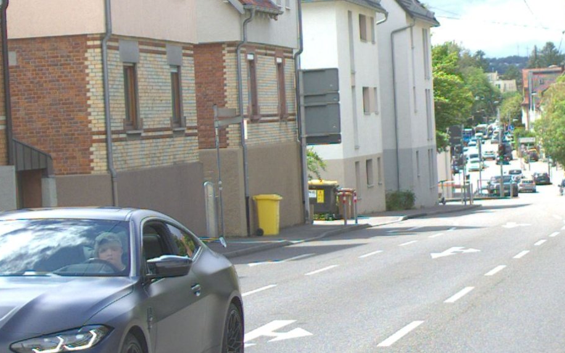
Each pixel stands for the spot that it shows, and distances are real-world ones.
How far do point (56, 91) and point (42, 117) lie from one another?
596 millimetres

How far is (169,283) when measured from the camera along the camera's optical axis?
13667mm

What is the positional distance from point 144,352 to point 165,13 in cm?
3300

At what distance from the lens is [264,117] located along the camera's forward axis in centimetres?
5545

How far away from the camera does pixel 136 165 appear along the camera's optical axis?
42831 mm

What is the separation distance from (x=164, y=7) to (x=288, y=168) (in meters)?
14.3

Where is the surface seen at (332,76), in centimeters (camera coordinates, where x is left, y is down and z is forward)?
(-149, -297, 6349)

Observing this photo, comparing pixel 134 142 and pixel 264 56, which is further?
pixel 264 56

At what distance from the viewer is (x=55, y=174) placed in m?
37.9

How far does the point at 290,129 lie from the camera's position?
59885mm

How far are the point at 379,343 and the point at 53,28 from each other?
76.8 feet

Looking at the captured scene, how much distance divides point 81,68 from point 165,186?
391 centimetres

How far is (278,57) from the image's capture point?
58.7 metres

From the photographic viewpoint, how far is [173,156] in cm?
4583

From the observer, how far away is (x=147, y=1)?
43.7m

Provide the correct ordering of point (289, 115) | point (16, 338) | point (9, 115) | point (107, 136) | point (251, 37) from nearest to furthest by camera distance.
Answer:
point (16, 338), point (9, 115), point (107, 136), point (251, 37), point (289, 115)

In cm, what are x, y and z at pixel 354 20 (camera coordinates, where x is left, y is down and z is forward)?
(-262, -558, 7662)

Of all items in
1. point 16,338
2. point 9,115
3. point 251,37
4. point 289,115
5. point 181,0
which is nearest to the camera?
point 16,338

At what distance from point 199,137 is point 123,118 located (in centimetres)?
652

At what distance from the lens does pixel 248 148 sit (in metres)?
55.2

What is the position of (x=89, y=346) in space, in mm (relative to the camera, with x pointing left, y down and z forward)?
(1129, 986, 12314)

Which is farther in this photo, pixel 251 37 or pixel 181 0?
pixel 251 37

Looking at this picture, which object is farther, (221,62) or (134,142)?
(221,62)
